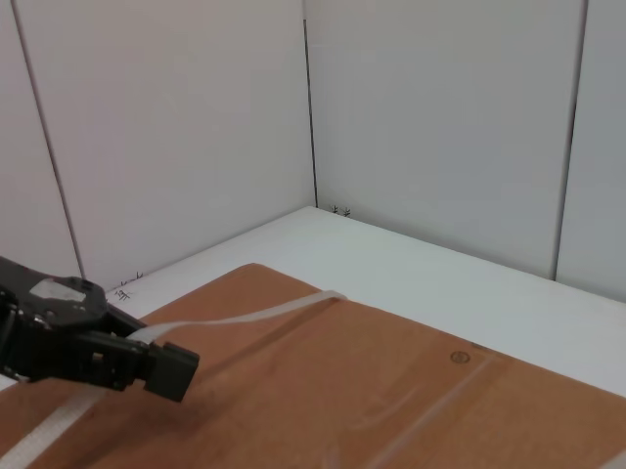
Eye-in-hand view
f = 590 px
Along the viewing direction, how far away is the spot at pixel (386, 373)?
Answer:
roughly 58.2 cm
Along the viewing direction, how far away is the strap at (256, 316)?
Answer:
roughly 69.3 cm
Along the viewing direction, how far away is the spot at pixel (248, 187)?
Answer:
roughly 92.6 cm
Along the viewing direction, how far away is the spot at pixel (527, 98)?
Answer:
roughly 70.1 cm
Along the viewing direction, how far away is the spot at pixel (330, 440)?
Answer:
roughly 50.5 cm
Along the viewing direction, how far away is the spot at pixel (44, 33)?
Answer:
roughly 66.4 cm
Give the depth of the spot at pixel (207, 417) relative to the camera.
Answer:
roughly 54.0 cm
